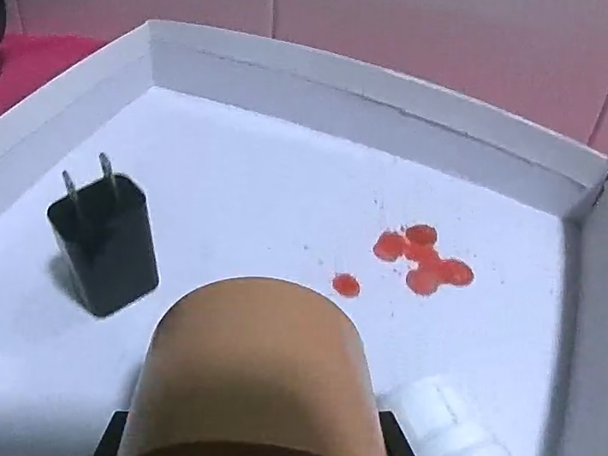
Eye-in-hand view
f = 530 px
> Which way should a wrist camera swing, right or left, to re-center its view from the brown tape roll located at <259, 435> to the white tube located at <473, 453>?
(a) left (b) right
b
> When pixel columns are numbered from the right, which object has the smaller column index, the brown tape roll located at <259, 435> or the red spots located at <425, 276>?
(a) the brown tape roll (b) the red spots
b
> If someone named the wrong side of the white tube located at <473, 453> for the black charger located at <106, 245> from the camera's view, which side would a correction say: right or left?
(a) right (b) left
b
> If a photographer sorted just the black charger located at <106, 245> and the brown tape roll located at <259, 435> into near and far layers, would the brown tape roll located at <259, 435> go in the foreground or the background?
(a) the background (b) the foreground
b
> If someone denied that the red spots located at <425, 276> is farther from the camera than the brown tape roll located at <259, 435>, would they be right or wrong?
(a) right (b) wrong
b
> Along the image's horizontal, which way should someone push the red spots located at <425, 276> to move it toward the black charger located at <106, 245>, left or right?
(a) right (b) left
b
